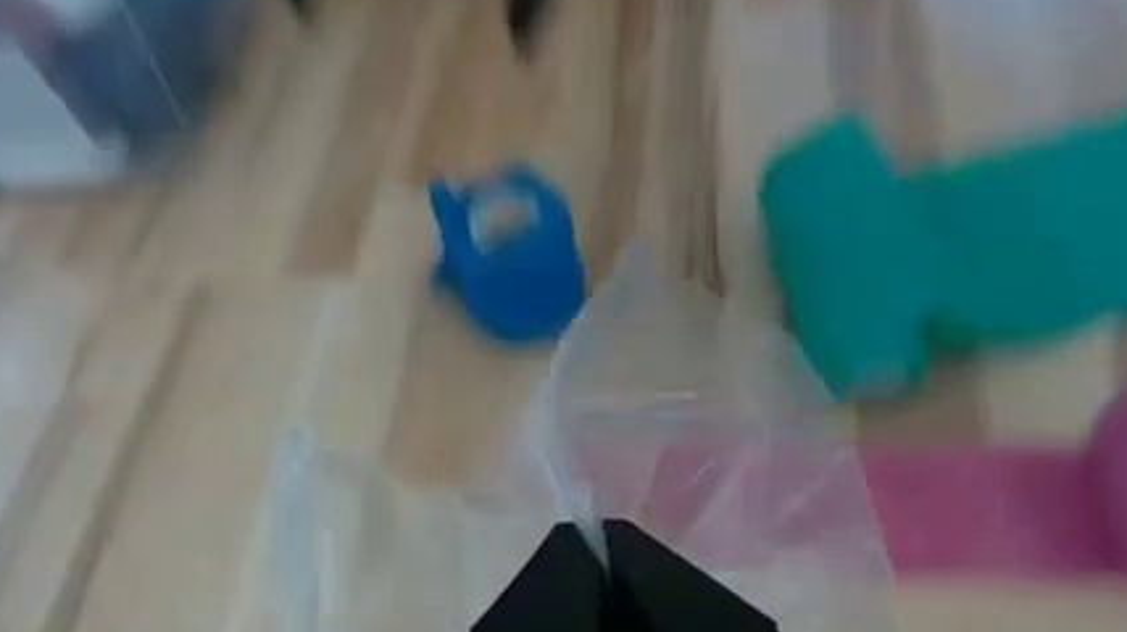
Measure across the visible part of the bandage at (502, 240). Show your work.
Real span ≈ 7.2 cm
Edges: (489, 178), (525, 343)
Apparent span = √((525 - 489)² + (343 - 178)²) = 169 px
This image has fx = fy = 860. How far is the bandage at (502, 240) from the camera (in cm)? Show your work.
Distance = focal length × real span / apparent span = 860 × 7.2 / 169 = 36.6 cm
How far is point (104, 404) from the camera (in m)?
0.41
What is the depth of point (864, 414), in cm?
32.3
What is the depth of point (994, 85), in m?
0.42
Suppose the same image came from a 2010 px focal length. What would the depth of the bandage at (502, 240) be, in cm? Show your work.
Distance = focal length × real span / apparent span = 2010 × 7.2 / 169 = 85.6 cm
